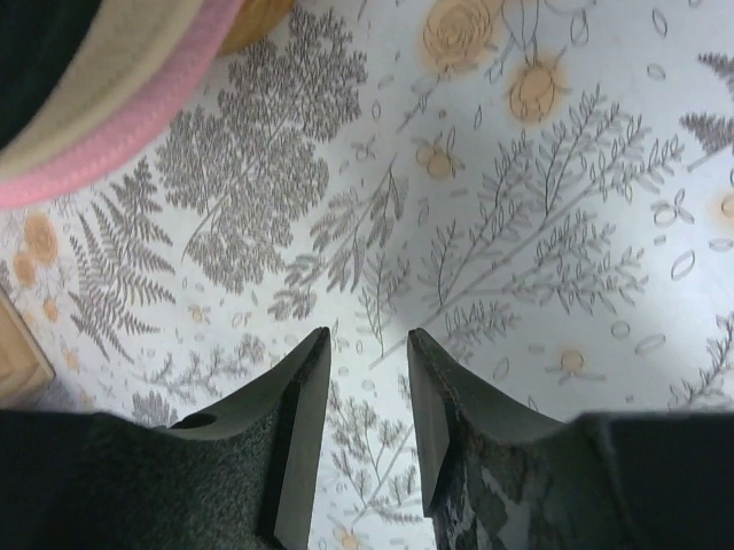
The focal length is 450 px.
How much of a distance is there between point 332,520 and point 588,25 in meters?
0.275

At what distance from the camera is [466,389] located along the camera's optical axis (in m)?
0.095

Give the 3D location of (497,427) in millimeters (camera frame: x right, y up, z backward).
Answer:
(21, -24, -73)

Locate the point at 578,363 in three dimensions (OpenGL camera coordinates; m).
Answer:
(0.085, -0.034, -0.183)

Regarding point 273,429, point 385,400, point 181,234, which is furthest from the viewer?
point 181,234

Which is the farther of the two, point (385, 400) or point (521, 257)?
point (385, 400)

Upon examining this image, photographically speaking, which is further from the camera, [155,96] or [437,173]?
[437,173]

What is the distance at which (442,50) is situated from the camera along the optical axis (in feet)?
0.586

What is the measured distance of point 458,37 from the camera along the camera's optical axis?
0.175 metres

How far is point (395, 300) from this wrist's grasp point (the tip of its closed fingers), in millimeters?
66

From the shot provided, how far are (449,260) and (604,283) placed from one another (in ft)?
0.204

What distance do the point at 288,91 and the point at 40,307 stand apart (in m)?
0.287

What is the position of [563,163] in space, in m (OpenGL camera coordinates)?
(0.073, 0.044, -0.169)

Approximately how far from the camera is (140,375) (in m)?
0.315

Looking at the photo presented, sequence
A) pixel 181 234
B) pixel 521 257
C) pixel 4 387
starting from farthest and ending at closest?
pixel 4 387, pixel 181 234, pixel 521 257

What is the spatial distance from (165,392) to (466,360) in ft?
0.706

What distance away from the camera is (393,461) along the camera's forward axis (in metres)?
0.235

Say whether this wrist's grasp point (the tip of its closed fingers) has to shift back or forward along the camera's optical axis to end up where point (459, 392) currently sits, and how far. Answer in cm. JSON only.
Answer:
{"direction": "back", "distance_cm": 5.6}

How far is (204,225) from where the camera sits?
0.256m

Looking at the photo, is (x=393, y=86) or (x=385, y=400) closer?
(x=393, y=86)

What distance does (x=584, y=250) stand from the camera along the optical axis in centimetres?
17.2

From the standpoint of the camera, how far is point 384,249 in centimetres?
20.9

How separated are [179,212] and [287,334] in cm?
9.7

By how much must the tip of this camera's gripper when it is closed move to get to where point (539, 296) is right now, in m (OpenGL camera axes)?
(0.070, 0.012, -0.034)

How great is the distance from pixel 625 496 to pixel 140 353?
1.092 ft

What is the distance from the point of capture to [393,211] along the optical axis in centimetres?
20.3

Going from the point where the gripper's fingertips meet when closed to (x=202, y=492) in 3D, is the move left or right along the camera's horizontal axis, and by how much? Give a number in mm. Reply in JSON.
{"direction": "left", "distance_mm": 18}
